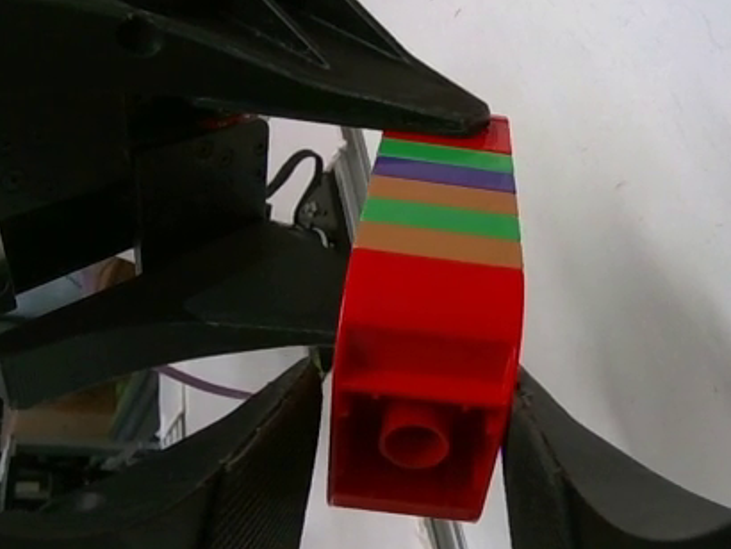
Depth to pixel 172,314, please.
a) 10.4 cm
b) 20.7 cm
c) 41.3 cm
b

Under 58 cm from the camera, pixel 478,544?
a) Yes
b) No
a

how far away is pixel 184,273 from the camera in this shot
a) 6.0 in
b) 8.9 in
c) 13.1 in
b

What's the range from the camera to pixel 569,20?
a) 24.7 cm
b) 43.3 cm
b

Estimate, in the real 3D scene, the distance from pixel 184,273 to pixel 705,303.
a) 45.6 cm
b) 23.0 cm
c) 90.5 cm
b

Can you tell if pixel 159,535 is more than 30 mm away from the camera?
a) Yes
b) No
a

